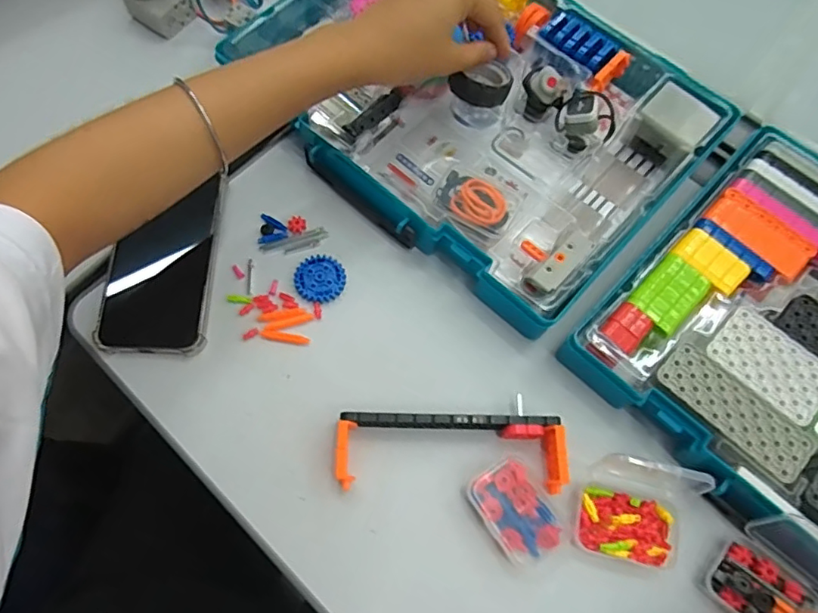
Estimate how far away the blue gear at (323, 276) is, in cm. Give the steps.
Edge pixels: (292, 279), (346, 279)
Real span: about 4.2 cm
Apparent span = 346 - 292 = 54 px
Focal length: about 550 px
Distance from the camera = focal length * real span / apparent span = 550 * 4.2 / 54 = 42.8 cm
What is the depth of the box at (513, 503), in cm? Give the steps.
Edge pixels: (487, 470), (542, 557)
Real span: about 6.9 cm
Apparent span = sqrt((542 - 487)^2 + (557 - 470)^2) = 103 px
Distance from the camera = focal length * real span / apparent span = 550 * 6.9 / 103 = 36.8 cm
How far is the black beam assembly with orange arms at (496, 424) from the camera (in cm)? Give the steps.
Edge pixels: (334, 448), (568, 453)
Real span: about 16.1 cm
Apparent span = sqrt((568 - 334)^2 + (453 - 448)^2) = 234 px
Distance from the camera = focal length * real span / apparent span = 550 * 16.1 / 234 = 37.8 cm
